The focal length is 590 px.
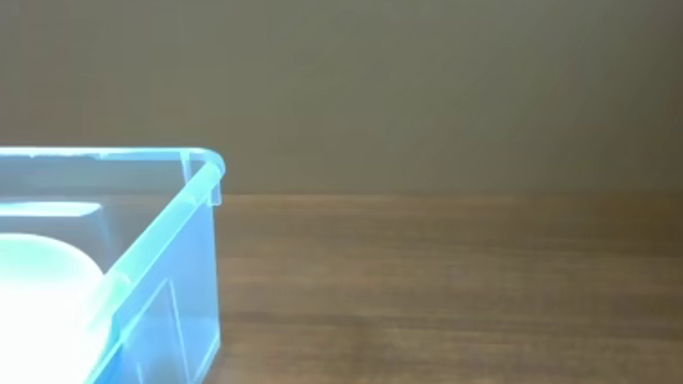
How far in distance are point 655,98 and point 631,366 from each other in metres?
0.317

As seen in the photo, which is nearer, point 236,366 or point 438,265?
point 236,366

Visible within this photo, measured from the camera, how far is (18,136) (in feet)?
2.162

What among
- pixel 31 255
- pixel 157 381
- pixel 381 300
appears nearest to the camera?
pixel 157 381

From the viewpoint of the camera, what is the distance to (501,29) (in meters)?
0.557

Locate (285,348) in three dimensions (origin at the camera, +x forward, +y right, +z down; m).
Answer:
(0.410, -0.038, 0.110)

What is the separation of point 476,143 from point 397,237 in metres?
0.143

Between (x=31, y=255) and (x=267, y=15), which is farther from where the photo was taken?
(x=267, y=15)

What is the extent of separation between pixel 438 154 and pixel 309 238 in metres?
0.172

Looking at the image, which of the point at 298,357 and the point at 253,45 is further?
the point at 253,45

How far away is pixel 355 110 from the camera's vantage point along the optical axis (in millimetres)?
608

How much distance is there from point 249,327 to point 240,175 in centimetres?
25.3

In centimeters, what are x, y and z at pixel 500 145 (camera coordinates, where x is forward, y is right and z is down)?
(61.0, 16.8, -4.9)

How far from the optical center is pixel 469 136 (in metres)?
0.609

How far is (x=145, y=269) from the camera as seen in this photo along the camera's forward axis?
0.863 ft

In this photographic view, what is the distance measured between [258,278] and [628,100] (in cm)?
40.3

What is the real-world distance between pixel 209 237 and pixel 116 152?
0.090 metres

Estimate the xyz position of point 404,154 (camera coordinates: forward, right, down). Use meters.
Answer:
(0.625, 0.069, -0.040)

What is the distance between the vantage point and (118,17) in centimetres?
58.8

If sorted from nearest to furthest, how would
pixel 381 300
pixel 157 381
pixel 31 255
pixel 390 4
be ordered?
pixel 157 381, pixel 31 255, pixel 381 300, pixel 390 4

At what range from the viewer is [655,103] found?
0.575 meters

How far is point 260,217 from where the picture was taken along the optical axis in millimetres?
603

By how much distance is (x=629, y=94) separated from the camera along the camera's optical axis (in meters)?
0.573
